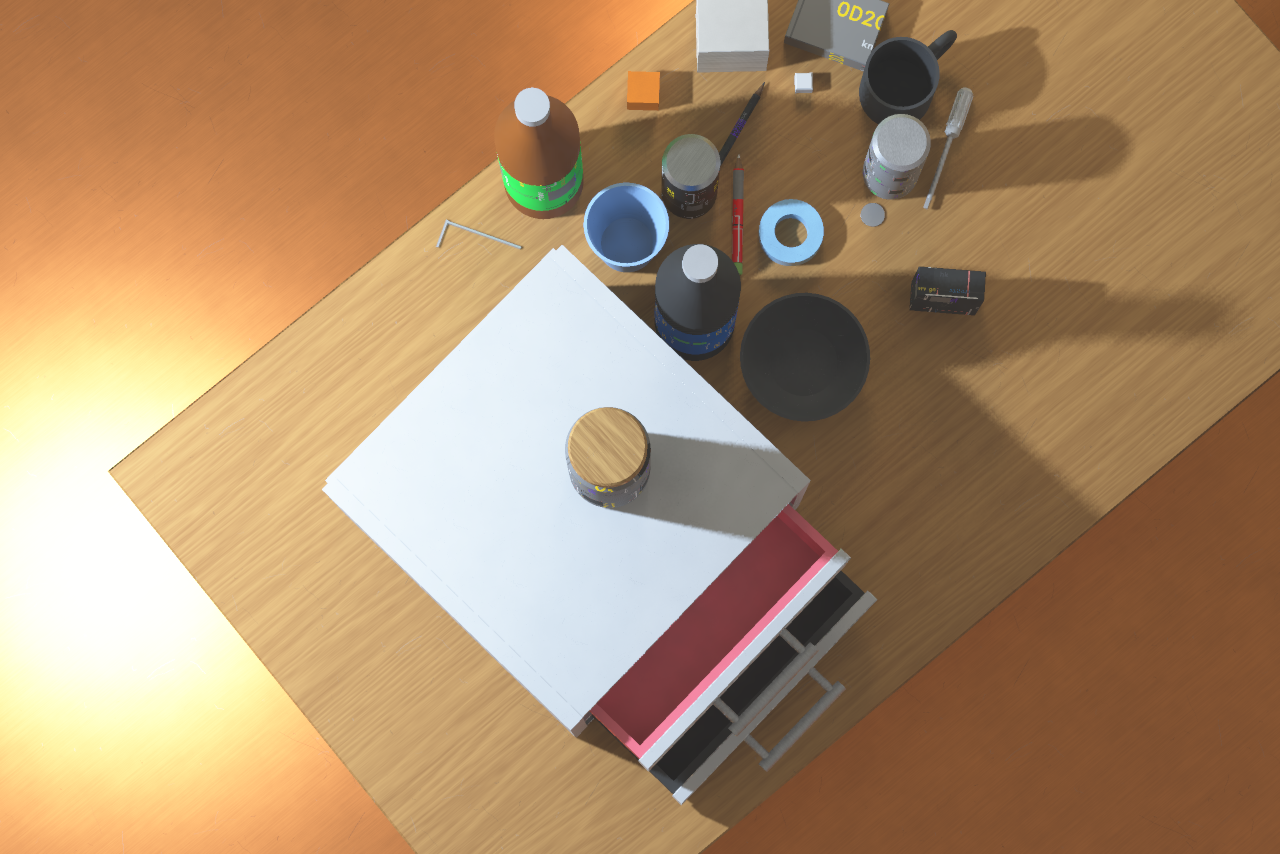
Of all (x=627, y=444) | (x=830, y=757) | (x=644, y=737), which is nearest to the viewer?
(x=627, y=444)

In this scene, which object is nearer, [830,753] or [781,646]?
[781,646]

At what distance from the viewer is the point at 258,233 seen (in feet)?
12.013

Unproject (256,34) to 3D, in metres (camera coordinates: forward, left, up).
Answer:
(3.694, 0.466, 0.477)

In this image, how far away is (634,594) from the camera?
103.33 inches

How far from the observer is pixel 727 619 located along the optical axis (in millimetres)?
2717

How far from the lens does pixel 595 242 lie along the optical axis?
111.55 inches

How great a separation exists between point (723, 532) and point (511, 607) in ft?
0.638

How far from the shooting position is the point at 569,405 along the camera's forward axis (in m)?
2.647

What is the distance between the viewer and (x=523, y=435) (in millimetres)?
2643

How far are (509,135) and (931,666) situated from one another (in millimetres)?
1161

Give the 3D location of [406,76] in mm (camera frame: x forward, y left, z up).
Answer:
(3687, 283, 425)

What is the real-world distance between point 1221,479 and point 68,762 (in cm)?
140.6

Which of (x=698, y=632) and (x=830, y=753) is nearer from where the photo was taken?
(x=698, y=632)

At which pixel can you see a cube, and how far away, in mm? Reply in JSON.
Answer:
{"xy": [643, 90], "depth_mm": 2870}

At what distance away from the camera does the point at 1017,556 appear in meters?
2.841

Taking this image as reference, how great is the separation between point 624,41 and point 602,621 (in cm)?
124.6

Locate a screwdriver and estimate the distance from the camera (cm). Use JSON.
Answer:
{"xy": [951, 133], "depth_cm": 288.1}

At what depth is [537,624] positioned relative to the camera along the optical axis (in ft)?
8.600
